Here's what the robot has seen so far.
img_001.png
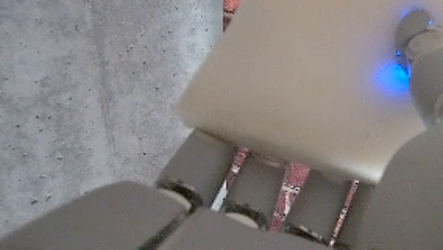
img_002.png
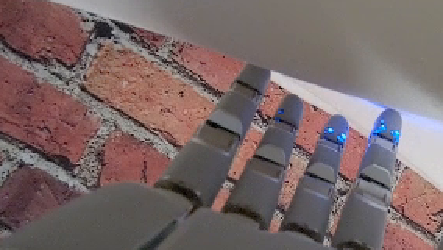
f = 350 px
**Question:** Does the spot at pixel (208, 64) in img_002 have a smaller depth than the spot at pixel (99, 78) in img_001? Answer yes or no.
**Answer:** yes

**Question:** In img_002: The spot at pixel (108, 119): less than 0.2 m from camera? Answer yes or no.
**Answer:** no

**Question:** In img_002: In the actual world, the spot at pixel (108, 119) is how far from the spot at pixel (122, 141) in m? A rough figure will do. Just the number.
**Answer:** 0.02

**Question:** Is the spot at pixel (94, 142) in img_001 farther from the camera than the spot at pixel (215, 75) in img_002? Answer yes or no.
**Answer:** yes

